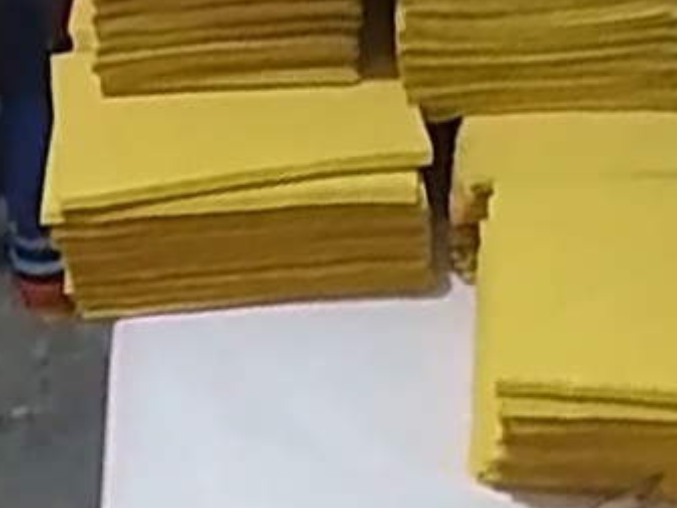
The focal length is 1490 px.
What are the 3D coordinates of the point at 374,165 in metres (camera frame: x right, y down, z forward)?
(0.015, -0.037, 0.643)

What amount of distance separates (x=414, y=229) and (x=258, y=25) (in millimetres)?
114

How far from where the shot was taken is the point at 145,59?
679 mm

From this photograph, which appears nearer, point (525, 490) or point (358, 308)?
point (525, 490)

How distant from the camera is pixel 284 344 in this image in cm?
67.2

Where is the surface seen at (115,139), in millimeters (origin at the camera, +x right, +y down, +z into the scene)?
(-104, -54, 695)

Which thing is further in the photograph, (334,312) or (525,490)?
(334,312)

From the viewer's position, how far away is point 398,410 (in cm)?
63.2

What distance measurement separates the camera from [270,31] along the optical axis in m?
0.672

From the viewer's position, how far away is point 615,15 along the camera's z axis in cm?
64.6

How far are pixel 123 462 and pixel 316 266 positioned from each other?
0.124 meters

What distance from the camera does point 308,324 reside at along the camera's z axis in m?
0.680

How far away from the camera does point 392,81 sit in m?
0.682

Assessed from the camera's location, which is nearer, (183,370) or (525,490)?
(525,490)

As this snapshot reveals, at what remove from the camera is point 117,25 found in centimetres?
66.7

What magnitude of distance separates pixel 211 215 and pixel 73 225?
60 mm

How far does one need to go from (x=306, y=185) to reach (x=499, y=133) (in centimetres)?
9.8

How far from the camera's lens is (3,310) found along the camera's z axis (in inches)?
78.45

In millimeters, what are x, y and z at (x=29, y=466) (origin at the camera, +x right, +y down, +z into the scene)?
(-372, 256, 1760)

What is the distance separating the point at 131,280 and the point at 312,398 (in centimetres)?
9.8
